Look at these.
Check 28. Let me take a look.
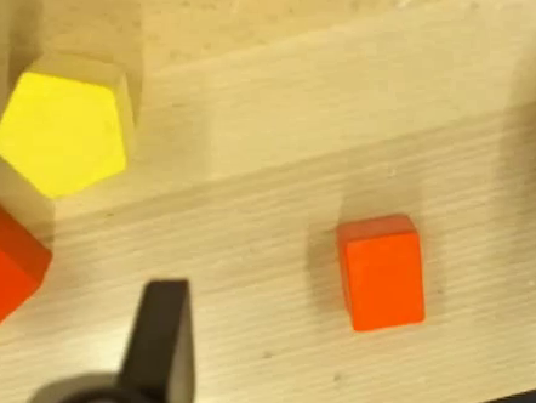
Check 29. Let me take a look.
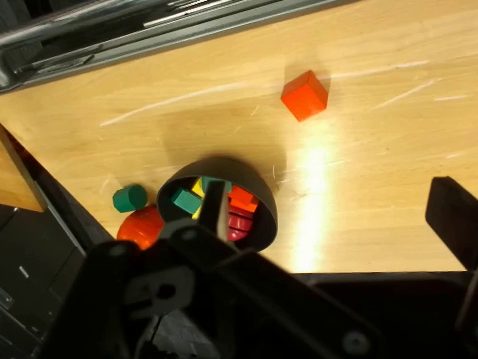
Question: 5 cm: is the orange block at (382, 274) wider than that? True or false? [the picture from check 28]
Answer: False.

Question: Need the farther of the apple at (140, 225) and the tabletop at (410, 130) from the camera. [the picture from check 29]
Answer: The farther one is the apple.

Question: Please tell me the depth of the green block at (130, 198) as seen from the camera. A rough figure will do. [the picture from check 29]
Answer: Depth: 57 cm.

